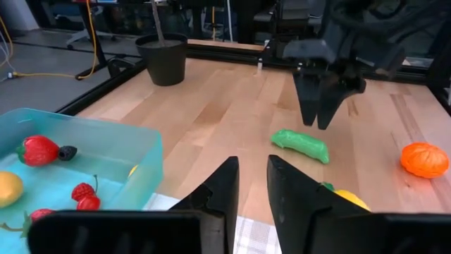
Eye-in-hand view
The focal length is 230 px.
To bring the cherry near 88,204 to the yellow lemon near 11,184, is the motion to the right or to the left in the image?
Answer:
left
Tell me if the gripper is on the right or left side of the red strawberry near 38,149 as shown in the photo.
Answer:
right
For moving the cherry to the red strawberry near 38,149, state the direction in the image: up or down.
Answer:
up
